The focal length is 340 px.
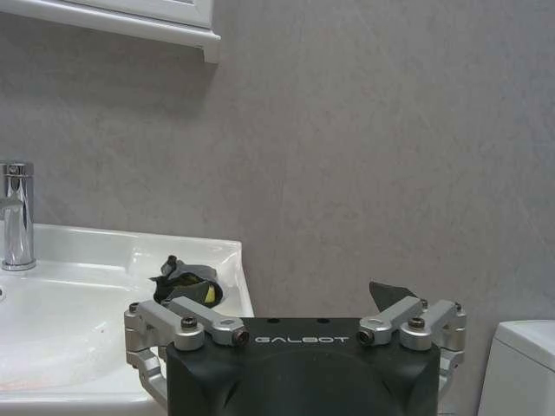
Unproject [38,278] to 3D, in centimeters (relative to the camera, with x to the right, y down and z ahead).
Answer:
(-40.6, 11.9, 57.8)

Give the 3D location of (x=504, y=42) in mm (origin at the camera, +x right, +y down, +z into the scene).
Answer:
(551, -403, 803)

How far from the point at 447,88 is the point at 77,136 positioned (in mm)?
818

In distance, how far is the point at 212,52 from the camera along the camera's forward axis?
2.086 ft

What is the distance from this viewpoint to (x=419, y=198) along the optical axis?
80.9cm

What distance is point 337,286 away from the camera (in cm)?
79.9

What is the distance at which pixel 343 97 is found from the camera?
750 mm

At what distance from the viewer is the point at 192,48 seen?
2.240ft

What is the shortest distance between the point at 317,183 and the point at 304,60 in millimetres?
267

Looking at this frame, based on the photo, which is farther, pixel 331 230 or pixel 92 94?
pixel 331 230

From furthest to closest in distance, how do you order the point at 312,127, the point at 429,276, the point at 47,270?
the point at 429,276 → the point at 312,127 → the point at 47,270

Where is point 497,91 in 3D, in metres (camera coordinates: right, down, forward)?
(0.542, -0.288, 0.813)

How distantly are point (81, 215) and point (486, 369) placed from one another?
1.059 metres

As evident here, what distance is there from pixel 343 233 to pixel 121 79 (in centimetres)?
57.4

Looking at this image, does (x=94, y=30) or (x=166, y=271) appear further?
(x=94, y=30)

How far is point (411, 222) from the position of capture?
2.666 feet

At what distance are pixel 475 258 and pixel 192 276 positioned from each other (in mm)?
718

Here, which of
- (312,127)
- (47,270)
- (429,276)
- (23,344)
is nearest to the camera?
(23,344)

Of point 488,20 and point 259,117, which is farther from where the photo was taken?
point 488,20

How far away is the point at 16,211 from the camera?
58.2 cm

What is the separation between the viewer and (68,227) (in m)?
0.673

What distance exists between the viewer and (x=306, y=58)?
726 millimetres

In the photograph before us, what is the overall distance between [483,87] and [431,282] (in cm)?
49.0
